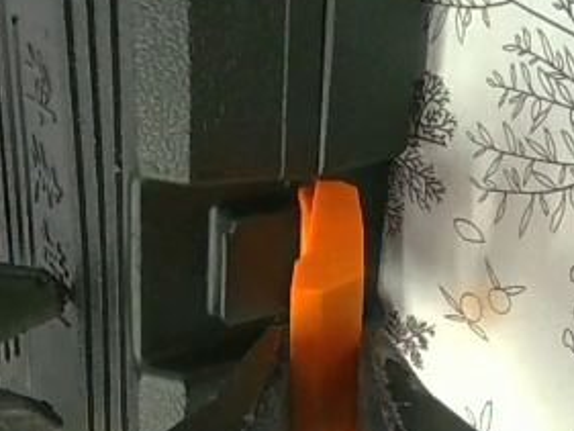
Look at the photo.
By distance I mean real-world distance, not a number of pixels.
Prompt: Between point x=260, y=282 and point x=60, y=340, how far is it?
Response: ~7.6 cm

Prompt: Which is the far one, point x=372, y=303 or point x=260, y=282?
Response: Point x=372, y=303

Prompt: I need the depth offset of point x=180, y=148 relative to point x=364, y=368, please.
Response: ~2.6 cm

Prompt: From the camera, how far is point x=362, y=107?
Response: ~16.6 cm

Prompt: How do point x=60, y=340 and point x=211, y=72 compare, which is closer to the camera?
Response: Point x=211, y=72

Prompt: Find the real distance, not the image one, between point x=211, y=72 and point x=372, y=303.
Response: ~8.4 cm

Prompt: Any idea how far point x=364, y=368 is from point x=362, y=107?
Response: ~6.5 cm

